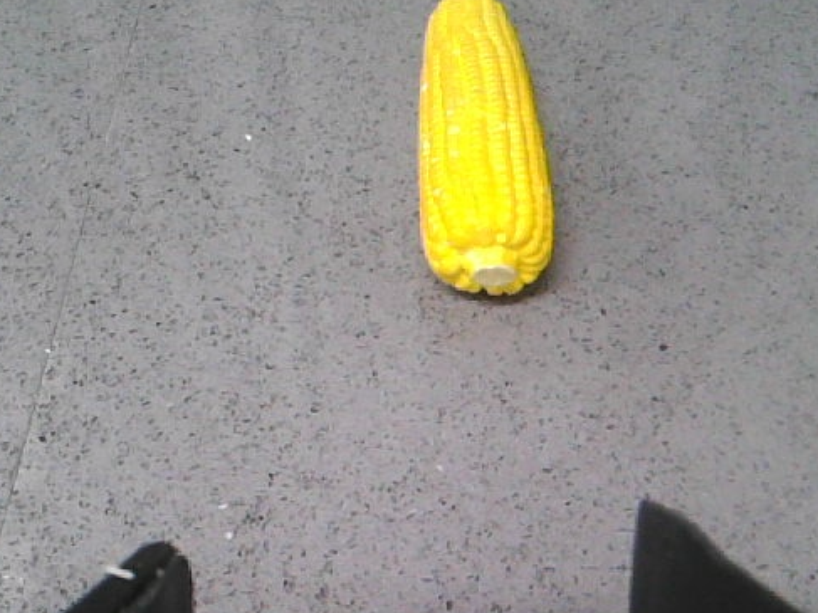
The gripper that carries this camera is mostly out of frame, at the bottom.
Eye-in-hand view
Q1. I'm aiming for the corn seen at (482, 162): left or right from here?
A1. right

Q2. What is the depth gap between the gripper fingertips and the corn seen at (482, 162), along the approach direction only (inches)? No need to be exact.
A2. 9

